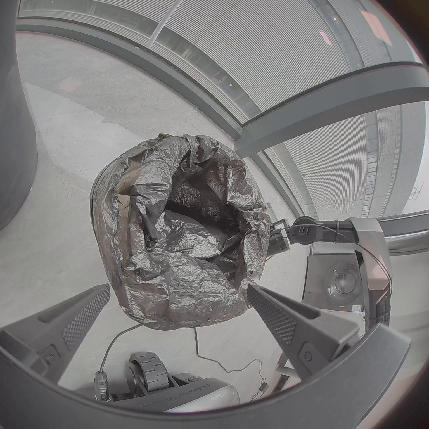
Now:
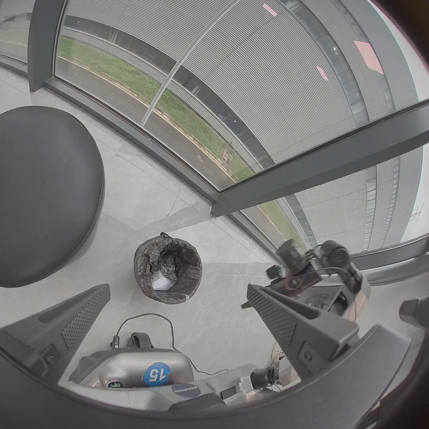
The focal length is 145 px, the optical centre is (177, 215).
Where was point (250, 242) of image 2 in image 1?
[273, 196]
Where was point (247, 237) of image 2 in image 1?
[270, 189]
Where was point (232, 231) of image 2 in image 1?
[255, 179]
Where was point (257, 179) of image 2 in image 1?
[289, 102]
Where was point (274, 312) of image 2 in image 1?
on the gripper
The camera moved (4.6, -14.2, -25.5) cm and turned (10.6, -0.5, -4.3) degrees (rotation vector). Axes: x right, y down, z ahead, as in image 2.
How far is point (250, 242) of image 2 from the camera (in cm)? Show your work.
Match in image 1: (273, 196)
Lens distortion: too large to triangulate
Depth by eye ≈ 110.2 cm
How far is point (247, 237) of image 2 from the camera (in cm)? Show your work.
Match in image 1: (270, 189)
Lens distortion: too large to triangulate
Depth by eye ≈ 108.6 cm
